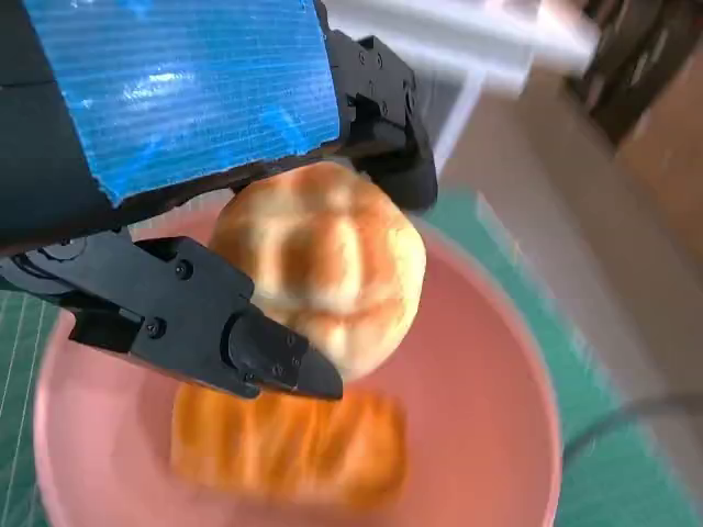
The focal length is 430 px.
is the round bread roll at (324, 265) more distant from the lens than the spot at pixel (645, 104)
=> No.
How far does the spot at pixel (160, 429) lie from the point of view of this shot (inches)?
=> ~6.8 inches.
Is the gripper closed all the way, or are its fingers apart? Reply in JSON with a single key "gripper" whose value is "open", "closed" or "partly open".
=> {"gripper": "partly open"}
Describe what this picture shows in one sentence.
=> A black robot gripper with blue tape on it holds a round, golden-brown bread roll over a pink plate or bowl with an orange-brown, bread-like item in it, on a green mat.
